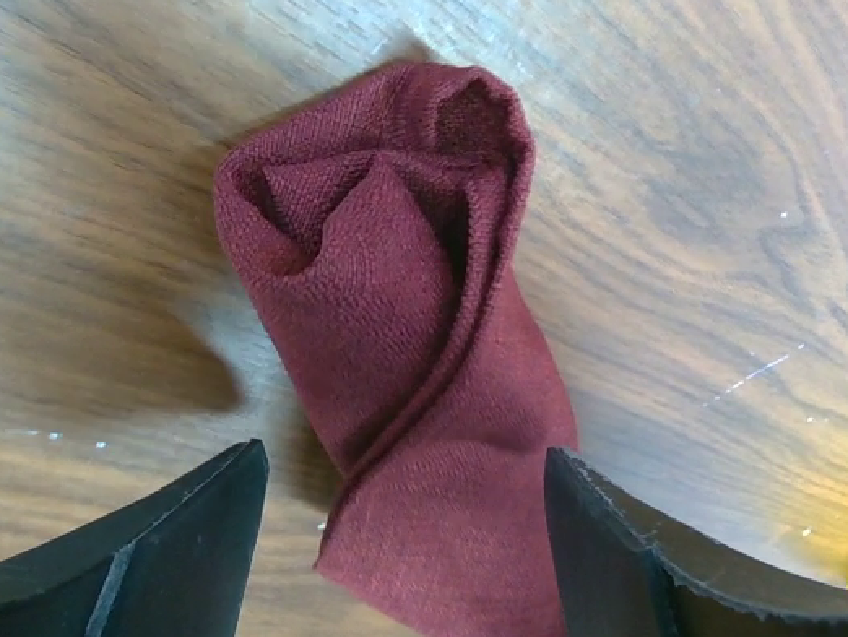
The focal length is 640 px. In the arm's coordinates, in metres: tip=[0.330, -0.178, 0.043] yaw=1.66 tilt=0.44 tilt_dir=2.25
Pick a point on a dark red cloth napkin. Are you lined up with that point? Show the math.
Dark red cloth napkin: at (371, 212)
Going straight down, the gripper lands at: (397, 449)
Offset right in the picture ≈ -0.001 m
Offset up in the picture ≈ 0.056 m
Picture right, in the arm's axes = (cos(yaw), sin(yaw)) = (cos(1.66), sin(1.66)) = (-0.089, 0.996)
Picture up, in the arm's axes = (-sin(yaw), cos(yaw)) = (-0.996, -0.089)
Move = offset right × picture right + offset up × picture up = -0.001 × (-0.089, 0.996) + 0.056 × (-0.996, -0.089) = (-0.056, -0.006) m
Target = tip + move = (0.330, -0.178) + (-0.056, -0.006) = (0.274, -0.184) m
Distance to move = √((-0.056)² + (-0.006)²) = 0.056 m
Lined up (within 0.02 m)? 0.056 ≥ 0.02, so no
